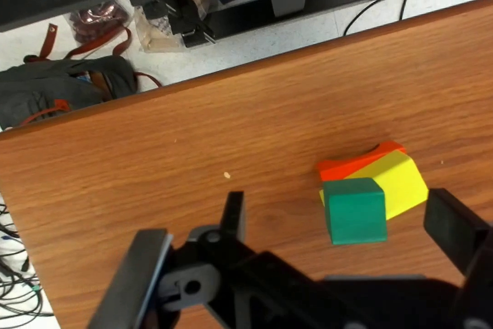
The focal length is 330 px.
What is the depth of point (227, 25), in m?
0.89
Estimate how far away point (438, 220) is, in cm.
14.9
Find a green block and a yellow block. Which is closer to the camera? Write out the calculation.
Green block: at (354, 195), depth ≈ 16.4 cm
Yellow block: at (395, 172), depth ≈ 19.5 cm
Compare the depths: 16.4 < 19.5
Closer: green block
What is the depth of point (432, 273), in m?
0.28
